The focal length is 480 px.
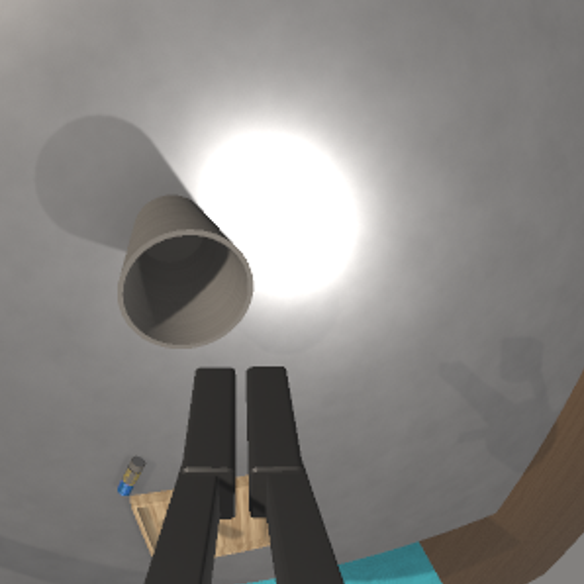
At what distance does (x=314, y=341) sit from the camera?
416mm

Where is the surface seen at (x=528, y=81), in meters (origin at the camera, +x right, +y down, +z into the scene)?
(0.212, -0.177, 0.355)

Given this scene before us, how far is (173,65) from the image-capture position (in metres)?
0.27

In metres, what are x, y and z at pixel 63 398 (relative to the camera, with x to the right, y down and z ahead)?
(-0.190, 0.093, 0.364)

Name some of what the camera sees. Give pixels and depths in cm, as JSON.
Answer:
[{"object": "cup", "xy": [183, 277], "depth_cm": 31.6}, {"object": "battery", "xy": [130, 475], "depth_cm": 41.6}]

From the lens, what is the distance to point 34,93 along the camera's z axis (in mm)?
245

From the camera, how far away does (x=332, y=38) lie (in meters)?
0.29

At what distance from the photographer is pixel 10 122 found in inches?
9.76

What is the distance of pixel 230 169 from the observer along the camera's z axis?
0.31m

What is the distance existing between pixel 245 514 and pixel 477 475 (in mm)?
371

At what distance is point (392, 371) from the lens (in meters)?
0.47

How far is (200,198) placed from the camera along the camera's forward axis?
31.7cm
